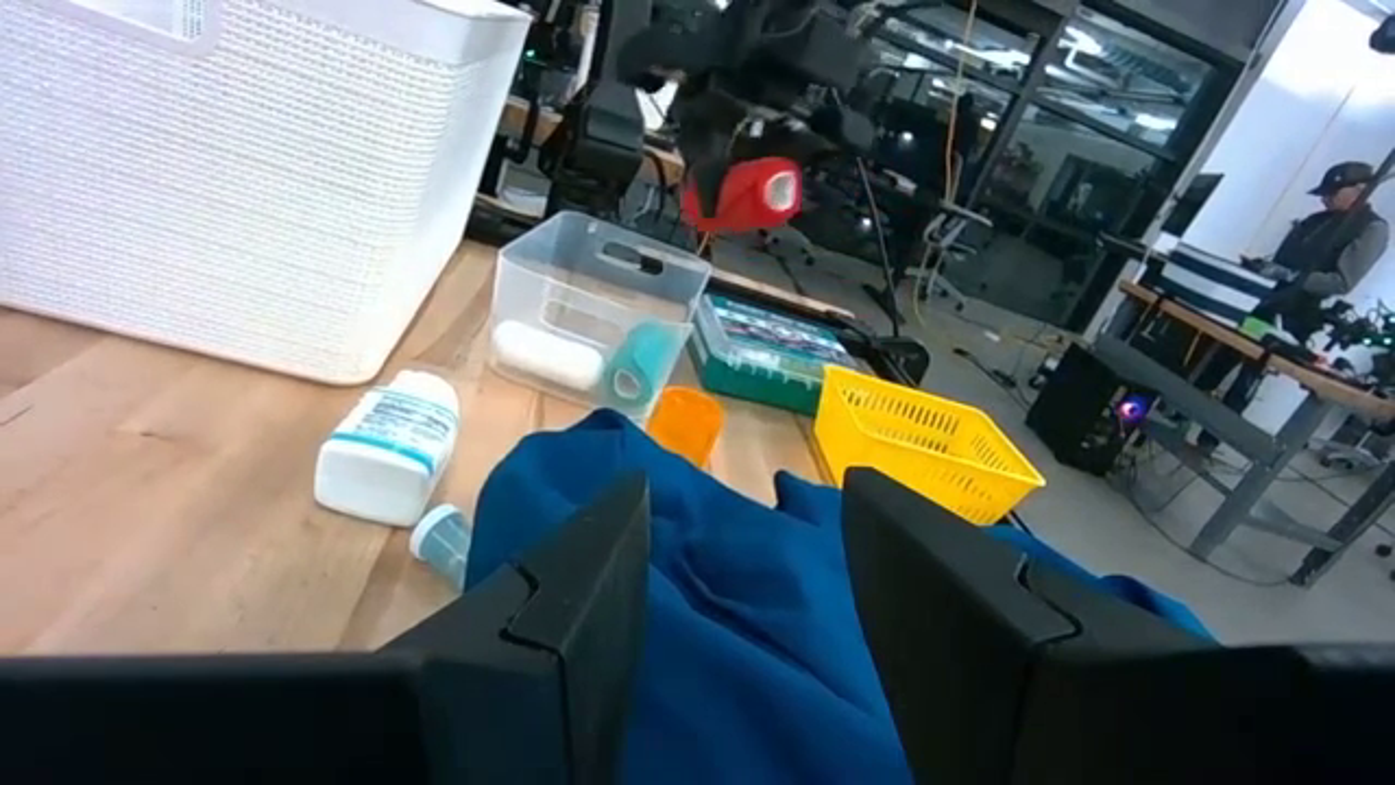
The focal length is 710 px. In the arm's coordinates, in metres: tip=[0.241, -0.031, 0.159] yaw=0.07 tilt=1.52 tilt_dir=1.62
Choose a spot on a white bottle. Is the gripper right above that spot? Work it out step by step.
White bottle: pixel (384, 454)
Going straight down, the gripper lands: below the picture
Error right in the picture ~ -0.112 m
Error up in the picture ~ 0.182 m
Picture right, in the arm's axes = (cos(yaw), sin(yaw)) = (cos(0.07), sin(0.07)) = (0.998, 0.070)
Picture up, in the arm's axes = (-sin(yaw), cos(yaw)) = (-0.070, 0.998)
Move = error right * picture right + error up * picture up = -0.112 * (0.998, 0.070) + 0.182 * (-0.070, 0.998) = (-0.125, 0.174) m
New position = tip + move = (0.241, -0.031) + (-0.125, 0.174) = (0.116, 0.143) m
Length of the move = sqrt((-0.125)**2 + 0.174**2) = 0.214 m
Lined up (within 0.02 m)? 0.214 >= 0.02, so no
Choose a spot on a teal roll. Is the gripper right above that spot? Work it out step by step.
Teal roll: pixel (646, 352)
Going straight down, the gripper lands: below the picture
Error right in the picture ~ -0.006 m
Error up in the picture ~ 0.363 m
Picture right, in the arm's axes = (cos(yaw), sin(yaw)) = (cos(0.07), sin(0.07)) = (0.998, 0.070)
Picture up, in the arm's axes = (-sin(yaw), cos(yaw)) = (-0.070, 0.998)
Move = error right * picture right + error up * picture up = -0.006 * (0.998, 0.070) + 0.363 * (-0.070, 0.998) = (-0.031, 0.362) m
New position = tip + move = (0.241, -0.031) + (-0.031, 0.362) = (0.210, 0.331) m
Length of the move = sqrt((-0.031)**2 + 0.362**2) = 0.363 m
Lined up (within 0.02 m)? 0.363 >= 0.02, so no
